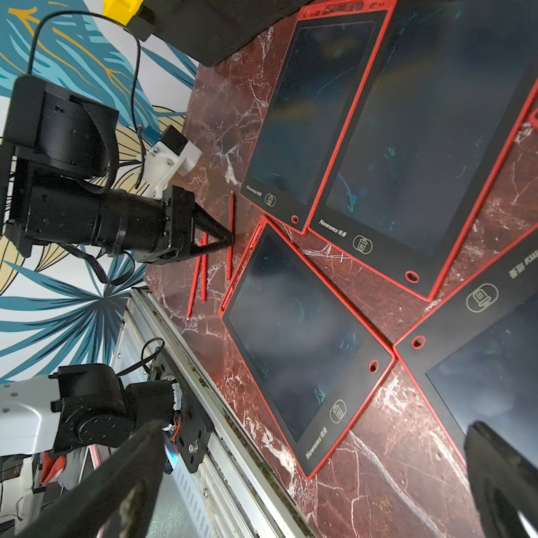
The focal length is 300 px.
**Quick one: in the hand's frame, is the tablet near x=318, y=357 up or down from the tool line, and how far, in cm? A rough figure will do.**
Down by 11 cm.

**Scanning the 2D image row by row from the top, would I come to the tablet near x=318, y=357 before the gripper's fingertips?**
Yes.

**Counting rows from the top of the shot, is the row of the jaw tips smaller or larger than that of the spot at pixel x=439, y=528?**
Smaller.

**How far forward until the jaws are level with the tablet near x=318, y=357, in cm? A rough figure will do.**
About 15 cm.

